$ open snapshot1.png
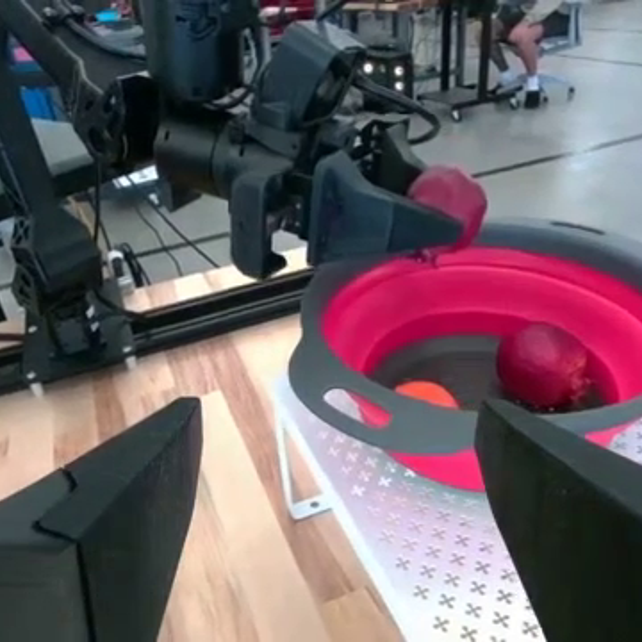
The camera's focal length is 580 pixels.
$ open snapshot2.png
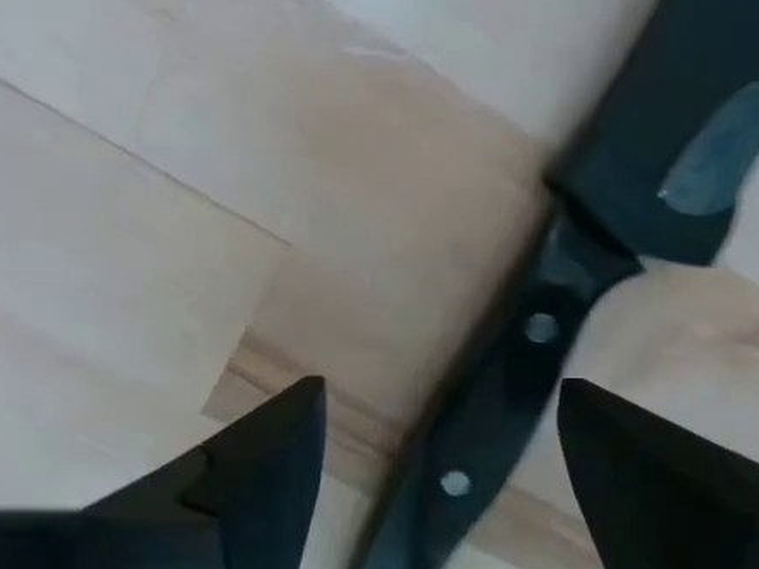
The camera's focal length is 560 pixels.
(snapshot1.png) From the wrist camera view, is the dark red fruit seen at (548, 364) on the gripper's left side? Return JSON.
{"answer": false}
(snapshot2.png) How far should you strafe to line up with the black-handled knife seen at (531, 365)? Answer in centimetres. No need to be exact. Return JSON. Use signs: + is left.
{"left_cm": -2}
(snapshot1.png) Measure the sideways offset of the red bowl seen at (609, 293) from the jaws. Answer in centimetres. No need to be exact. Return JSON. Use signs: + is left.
{"left_cm": -18}
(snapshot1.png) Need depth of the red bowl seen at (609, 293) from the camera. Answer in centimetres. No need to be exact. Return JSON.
{"answer_cm": 34}
